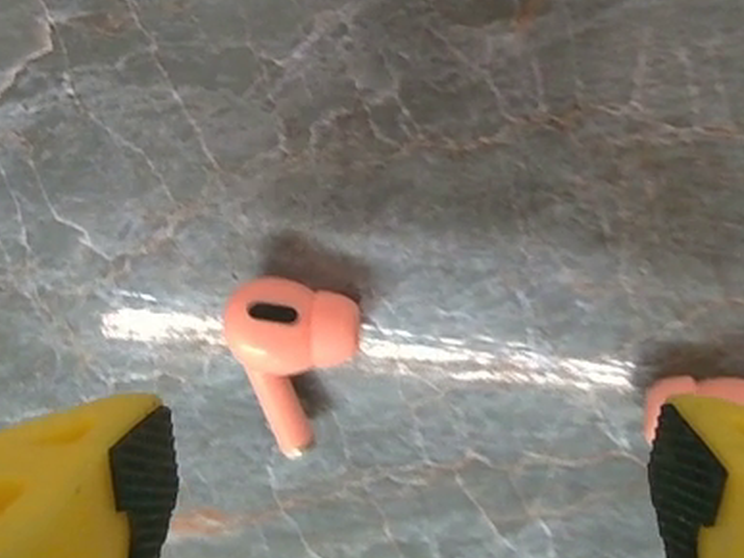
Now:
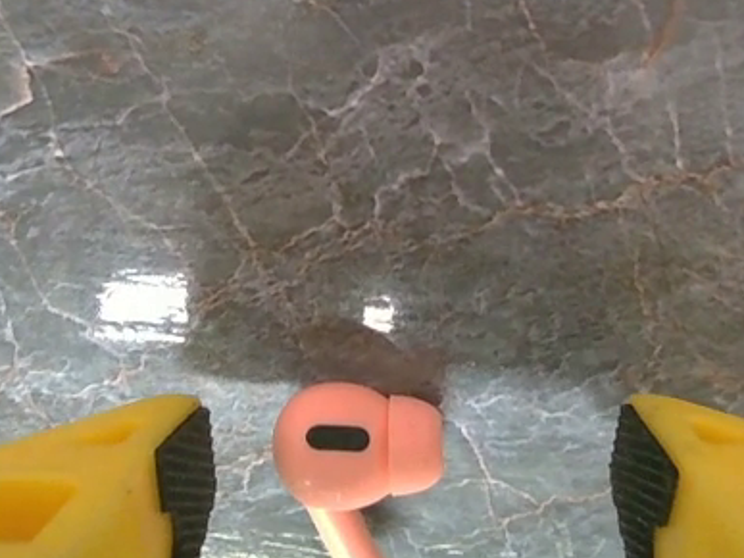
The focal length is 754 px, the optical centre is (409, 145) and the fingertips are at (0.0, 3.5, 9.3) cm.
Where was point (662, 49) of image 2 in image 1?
[526, 18]
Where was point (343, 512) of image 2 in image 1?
[275, 376]
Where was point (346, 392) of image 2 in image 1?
[283, 283]
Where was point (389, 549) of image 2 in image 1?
[319, 427]
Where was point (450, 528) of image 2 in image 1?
[369, 410]
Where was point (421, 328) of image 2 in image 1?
[346, 238]
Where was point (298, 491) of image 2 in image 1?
[241, 355]
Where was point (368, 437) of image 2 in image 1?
[296, 315]
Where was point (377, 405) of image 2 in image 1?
[307, 294]
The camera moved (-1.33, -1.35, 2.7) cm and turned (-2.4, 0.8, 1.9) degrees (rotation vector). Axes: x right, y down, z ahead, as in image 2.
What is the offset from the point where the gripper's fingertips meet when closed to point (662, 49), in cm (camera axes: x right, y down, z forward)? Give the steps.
Same point in image 1: (526, 18)
Lens distortion: small
Without the rotation = (526, 18) rotated by (2.4, -0.8, -1.9) degrees = (511, -18)
Parallax in x = 511 - 662 = -151 px
Pixels from centre = 511 - 409 = 102 px
Depth = (focal length * move right - pixels from centre * move ahead) / parallax = (754 * (-1.33) - 102 * 2.7) / (-151) = (-1002.82 - 275.4) / (-151) = -1278.22 / (-151) = 8.5 cm
Right of the camera = (x - centre x) * depth / focal length = (662 - 409) * 8.5 / 754 = 2.9 cm
Down from the camera = (y - centre y) * depth / focal length = (49 - 145) * 8.5 / 754 = -1.1 cm
From the fingertips = (right, down, depth) - fingertips = (2.9, -1.1, 8.5) - (0.0, 3.5, 9.3) = (2.9, -4.6, -0.8) cm
Would the fingertips close on that exact spot? no
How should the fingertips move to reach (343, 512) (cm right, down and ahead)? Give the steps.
Same point in image 1: (275, 376)
Lens distortion: small
Without the rotation = (275, 376) rotated by (2.4, -0.8, -1.9) degrees = (273, 347)
Parallax in y = 347 - 512 = -165 px
Pixels from centre = 347 - 145 = 202 px
Depth = (focal length * move down - pixels from centre * move ahead) / parallax = (754 * (-1.35) - 202 * 2.7) / (-165) = (-1017.9 - 545.4) / (-165) = -1563.3 / (-165) = 9.5 cm
Right of the camera = (x - centre x) * depth / focal length = (343 - 409) * 9.5 / 754 = -0.8 cm
Down from the camera = (y - centre y) * depth / focal length = (512 - 145) * 9.5 / 754 = 4.6 cm
From the fingertips = (right, down, depth) - fingertips = (-0.8, 4.6, 9.5) - (0.0, 3.5, 9.3) = (-0.8, 1.1, 0.2) cm
Would the fingertips close on that exact spot? maybe
